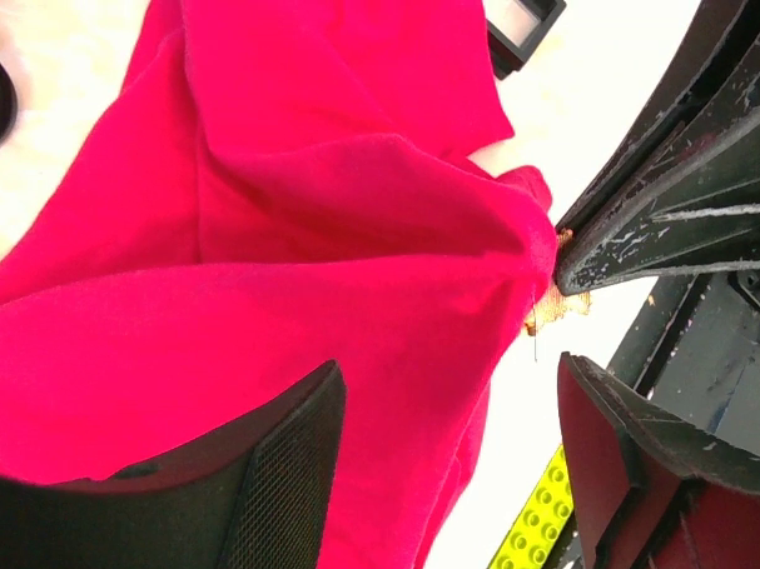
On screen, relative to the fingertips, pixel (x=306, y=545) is lower.
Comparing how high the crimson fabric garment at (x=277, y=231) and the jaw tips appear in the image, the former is higher.
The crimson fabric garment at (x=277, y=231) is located 15.6 centimeters from the end effector's fingertips.
